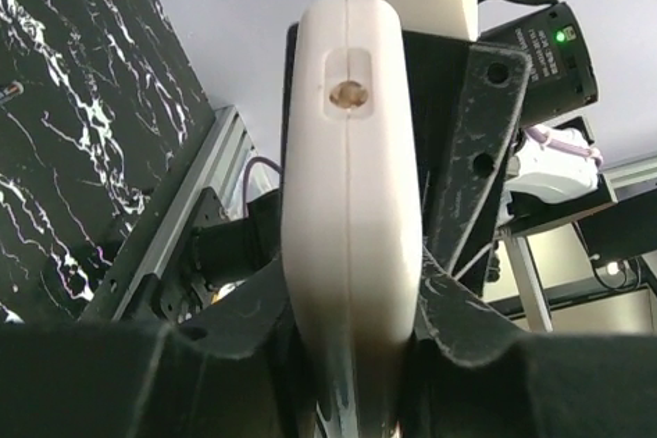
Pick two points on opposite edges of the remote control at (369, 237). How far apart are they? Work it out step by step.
True span: about 1.7 cm
Endpoints: (281, 237), (421, 237)
Span in the image = 421 - 281 = 140 px
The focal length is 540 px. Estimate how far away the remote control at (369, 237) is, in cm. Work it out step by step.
Distance from the camera = focal length * true span / span in the image = 540 * 1.7 / 140 = 6.6 cm
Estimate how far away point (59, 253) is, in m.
0.381
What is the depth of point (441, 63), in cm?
20.4
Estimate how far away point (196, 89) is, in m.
0.703
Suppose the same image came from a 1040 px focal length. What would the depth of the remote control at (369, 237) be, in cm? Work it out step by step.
Distance from the camera = focal length * true span / span in the image = 1040 * 1.7 / 140 = 12.6 cm
